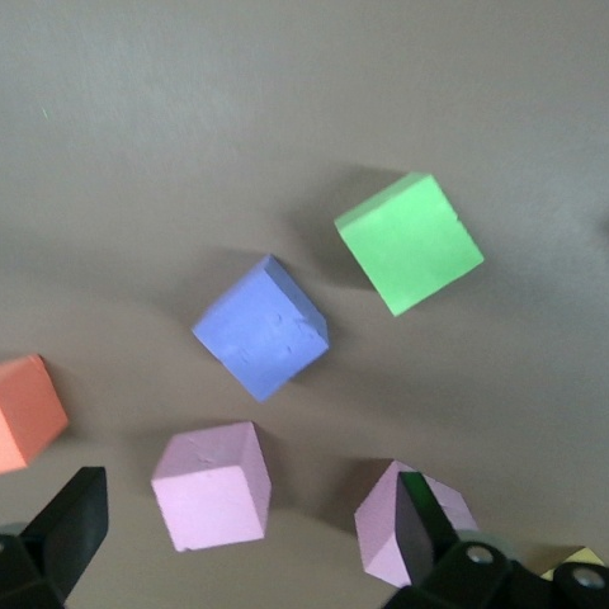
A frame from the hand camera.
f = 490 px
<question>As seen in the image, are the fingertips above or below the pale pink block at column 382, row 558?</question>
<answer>Above</answer>
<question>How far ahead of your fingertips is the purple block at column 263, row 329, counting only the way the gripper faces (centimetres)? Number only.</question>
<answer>13.7</answer>
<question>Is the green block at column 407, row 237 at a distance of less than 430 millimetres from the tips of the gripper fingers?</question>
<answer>Yep</answer>
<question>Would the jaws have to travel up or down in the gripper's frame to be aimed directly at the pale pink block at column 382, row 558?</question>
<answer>down</answer>
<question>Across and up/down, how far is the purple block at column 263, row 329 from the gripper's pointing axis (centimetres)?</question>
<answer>0.2 left / 3.9 up</answer>
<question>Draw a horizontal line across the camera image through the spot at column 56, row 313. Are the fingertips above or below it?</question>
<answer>Below</answer>
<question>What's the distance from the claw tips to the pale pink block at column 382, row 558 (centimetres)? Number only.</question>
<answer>21.9</answer>
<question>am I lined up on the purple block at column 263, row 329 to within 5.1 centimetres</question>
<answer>Yep</answer>
